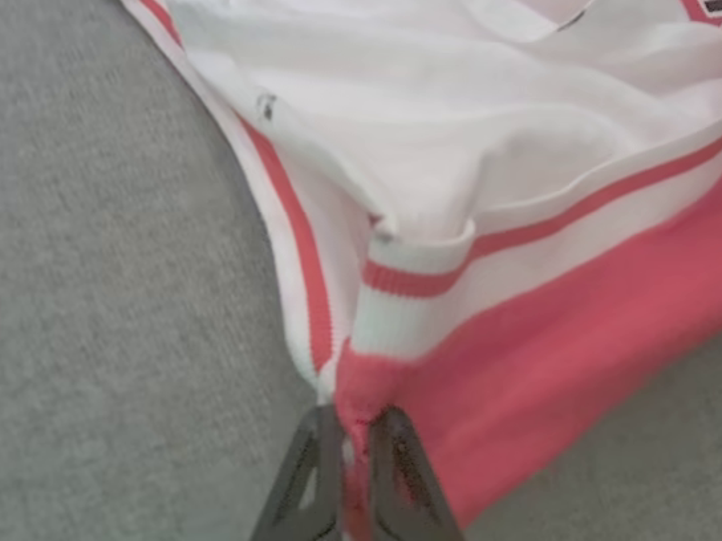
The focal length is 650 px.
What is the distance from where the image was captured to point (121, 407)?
0.424ft

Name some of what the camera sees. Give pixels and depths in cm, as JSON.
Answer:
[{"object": "red fabric", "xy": [570, 272], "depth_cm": 13.9}]

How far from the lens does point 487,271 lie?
4.91 inches

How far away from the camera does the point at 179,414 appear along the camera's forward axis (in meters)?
0.131

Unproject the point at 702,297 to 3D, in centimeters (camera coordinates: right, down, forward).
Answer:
(7.9, 0.6, 15.0)

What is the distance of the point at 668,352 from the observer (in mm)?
144

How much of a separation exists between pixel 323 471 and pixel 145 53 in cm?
13.6

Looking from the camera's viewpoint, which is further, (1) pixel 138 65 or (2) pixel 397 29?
(1) pixel 138 65

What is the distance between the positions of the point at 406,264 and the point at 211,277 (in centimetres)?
6.2

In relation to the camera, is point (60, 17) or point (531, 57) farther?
point (60, 17)

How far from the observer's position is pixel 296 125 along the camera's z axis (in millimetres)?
129

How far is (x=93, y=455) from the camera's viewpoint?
4.87 inches

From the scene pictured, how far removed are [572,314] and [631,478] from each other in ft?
0.137

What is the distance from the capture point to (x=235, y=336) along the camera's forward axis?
141 mm

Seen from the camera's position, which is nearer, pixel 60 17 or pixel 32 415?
pixel 32 415

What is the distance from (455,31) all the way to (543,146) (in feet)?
0.132

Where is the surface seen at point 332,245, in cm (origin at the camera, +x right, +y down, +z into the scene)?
(-0.6, -0.5, 13.0)

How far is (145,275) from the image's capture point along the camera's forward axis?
14.5 centimetres
